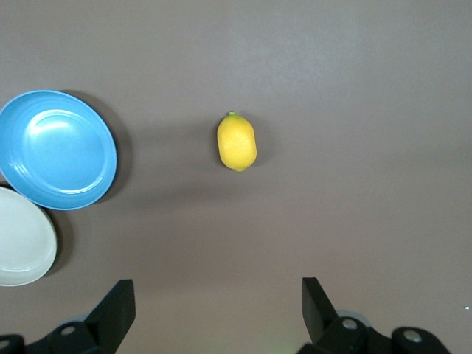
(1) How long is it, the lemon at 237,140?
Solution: 0.095 meters
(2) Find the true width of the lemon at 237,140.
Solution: 0.054 meters
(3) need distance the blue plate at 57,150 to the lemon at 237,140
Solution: 0.309 meters
